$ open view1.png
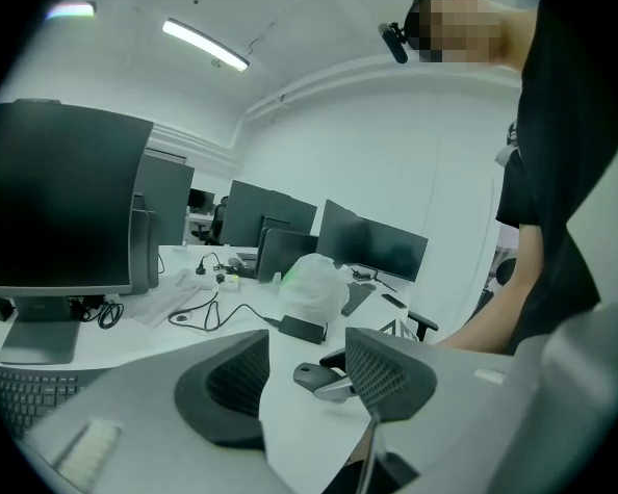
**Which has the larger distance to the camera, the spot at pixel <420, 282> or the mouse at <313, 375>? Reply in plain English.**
That would be the spot at pixel <420, 282>.

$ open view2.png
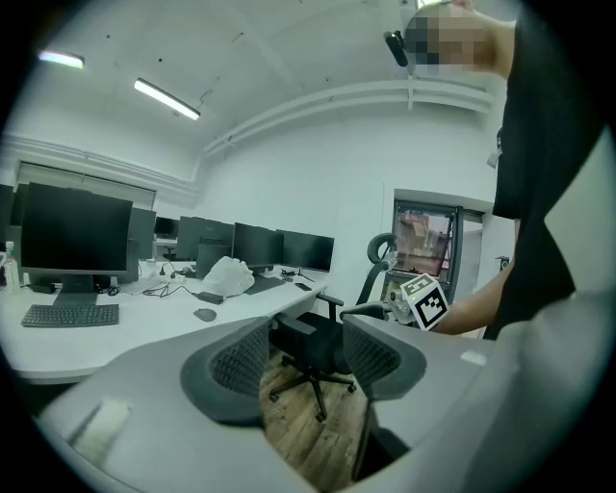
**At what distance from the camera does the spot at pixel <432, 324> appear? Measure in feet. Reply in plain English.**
Roughly 0.6 ft from the viewpoint.

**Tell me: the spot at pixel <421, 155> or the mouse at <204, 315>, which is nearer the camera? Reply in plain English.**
Should be the mouse at <204, 315>.

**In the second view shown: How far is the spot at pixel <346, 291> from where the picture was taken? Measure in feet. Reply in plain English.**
4.5 ft, roughly.

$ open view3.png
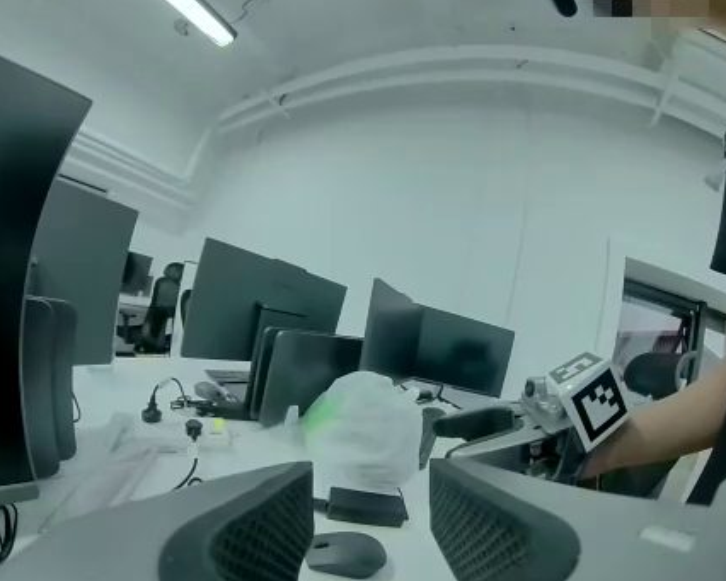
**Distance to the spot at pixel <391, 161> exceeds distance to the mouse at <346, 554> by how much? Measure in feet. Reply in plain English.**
Close to 5.5 ft.

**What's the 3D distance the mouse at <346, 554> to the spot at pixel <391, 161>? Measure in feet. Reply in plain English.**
About 7.0 ft.

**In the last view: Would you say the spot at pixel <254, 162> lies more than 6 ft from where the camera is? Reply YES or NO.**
YES

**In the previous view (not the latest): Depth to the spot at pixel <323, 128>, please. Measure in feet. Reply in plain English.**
That's 5.6 ft.

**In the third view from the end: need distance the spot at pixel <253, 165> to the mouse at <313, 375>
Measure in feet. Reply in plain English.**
Straight line: 10.9 ft.

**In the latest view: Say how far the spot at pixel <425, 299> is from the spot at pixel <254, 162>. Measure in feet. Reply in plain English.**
I'd say 8.2 ft.

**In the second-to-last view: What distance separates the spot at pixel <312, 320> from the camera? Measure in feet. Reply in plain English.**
Its depth is about 3.5 ft.

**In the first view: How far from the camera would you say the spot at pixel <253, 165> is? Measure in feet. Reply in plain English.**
It's roughly 9.2 ft from the lens.

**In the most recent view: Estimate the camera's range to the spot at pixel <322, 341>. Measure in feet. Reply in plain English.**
2.2 ft or so.

